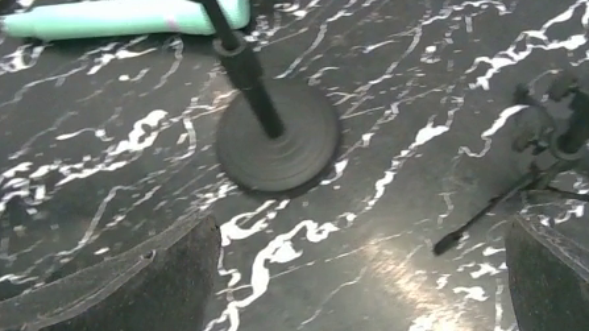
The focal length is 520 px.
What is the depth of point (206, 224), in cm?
13.7
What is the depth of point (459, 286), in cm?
39.7
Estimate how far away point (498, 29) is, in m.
0.480
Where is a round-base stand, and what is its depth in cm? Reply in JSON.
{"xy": [286, 165], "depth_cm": 42.5}
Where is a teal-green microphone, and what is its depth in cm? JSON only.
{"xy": [162, 12], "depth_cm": 46.7}
